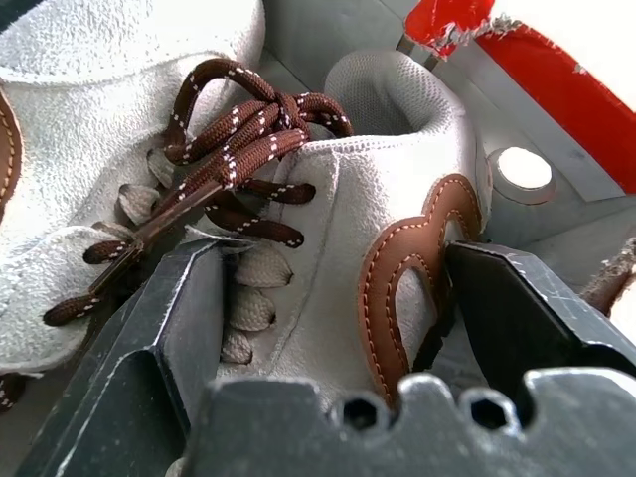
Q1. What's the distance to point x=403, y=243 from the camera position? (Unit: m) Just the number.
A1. 0.090

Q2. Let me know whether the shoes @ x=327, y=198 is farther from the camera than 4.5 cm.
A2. yes

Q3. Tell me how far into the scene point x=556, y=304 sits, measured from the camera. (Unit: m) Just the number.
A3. 0.064

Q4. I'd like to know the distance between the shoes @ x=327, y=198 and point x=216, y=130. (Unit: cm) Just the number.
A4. 3.1

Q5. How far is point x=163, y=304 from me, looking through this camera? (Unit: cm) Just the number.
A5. 6.5

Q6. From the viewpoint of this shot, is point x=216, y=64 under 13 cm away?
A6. yes

